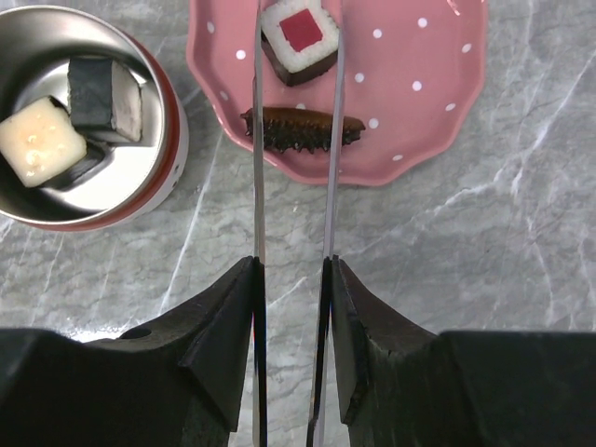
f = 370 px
Input: the depth at the spot at pixel [22, 263]? (Unit: centimetres)
Output: 23.3 centimeters
Input: the depth at the spot at pixel [193, 33]? (Unit: centimetres)
Output: 21.9 centimeters
Input: the depth at the spot at pixel [196, 198]? (Unit: centimetres)
Output: 24.5 centimeters
Input: the depth at the spot at pixel [351, 130]? (Unit: centimetres)
Output: 22.4 centimeters
Input: the depth at the spot at pixel [403, 331]? (Unit: centimetres)
Output: 7.6 centimeters
Input: the depth at the spot at pixel [497, 312]? (Unit: centimetres)
Output: 27.3 centimeters
